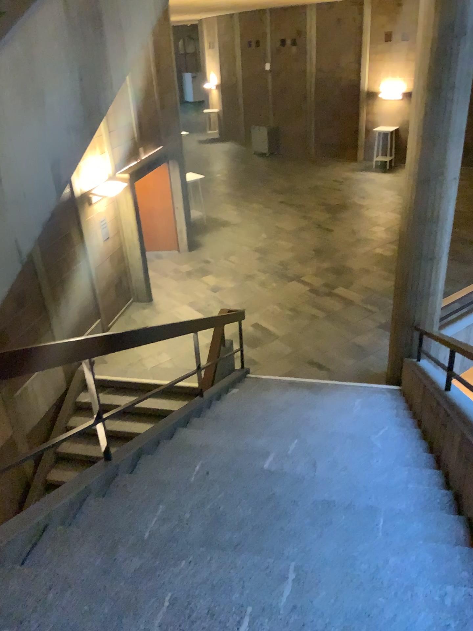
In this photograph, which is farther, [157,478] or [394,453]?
[394,453]

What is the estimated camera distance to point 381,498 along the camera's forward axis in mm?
2906

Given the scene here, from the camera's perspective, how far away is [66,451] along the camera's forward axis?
283cm

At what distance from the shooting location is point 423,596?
1973mm

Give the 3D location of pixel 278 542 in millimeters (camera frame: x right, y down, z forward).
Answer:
(193, 1050, 2350)

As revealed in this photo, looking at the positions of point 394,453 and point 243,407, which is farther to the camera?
point 243,407

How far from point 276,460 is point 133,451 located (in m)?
0.94

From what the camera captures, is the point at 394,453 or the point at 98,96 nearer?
the point at 98,96

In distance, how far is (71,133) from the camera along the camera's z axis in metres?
2.86

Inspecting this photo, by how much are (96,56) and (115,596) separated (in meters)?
2.86

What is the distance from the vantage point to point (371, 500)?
2.87 m

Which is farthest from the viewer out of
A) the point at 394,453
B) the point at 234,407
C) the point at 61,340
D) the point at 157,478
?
the point at 234,407

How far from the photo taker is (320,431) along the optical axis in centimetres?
420

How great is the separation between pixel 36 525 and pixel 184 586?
0.75 metres

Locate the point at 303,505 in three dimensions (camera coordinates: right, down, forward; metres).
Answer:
(0.36, 1.04, 2.77)

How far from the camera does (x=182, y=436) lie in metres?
3.96

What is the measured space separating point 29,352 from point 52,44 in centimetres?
155

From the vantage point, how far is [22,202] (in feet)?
8.06

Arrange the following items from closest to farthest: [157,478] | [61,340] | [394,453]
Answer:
[61,340]
[157,478]
[394,453]

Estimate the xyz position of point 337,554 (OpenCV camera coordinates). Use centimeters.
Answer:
(44, 106, 225)

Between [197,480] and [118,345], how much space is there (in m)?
0.92

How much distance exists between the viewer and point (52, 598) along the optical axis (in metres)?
1.88

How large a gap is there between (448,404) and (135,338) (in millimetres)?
2129
